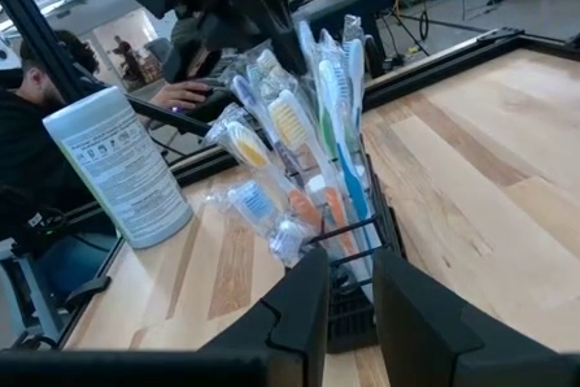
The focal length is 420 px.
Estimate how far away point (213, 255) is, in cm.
51.5
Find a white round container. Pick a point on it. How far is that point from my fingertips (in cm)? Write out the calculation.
Where the fingertips would meet: at (351, 266), depth ~ 10.9 cm
White round container: at (95, 127), depth ~ 53.2 cm
Forward = object depth - fingertip depth = 53.2 - 10.9 = 42.3 cm
Right of the fingertips ~ -28.4 cm
Down from the fingertips ~ -10.3 cm
Total distance = sqrt(forward**2 + right**2 + down**2) = sqrt(42.3**2 + (-28.4)**2 + (-10.3)**2) = 52.0 cm
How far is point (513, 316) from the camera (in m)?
0.283
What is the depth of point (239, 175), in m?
0.720
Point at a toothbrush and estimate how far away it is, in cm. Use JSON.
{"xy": [245, 140], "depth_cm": 22.7}
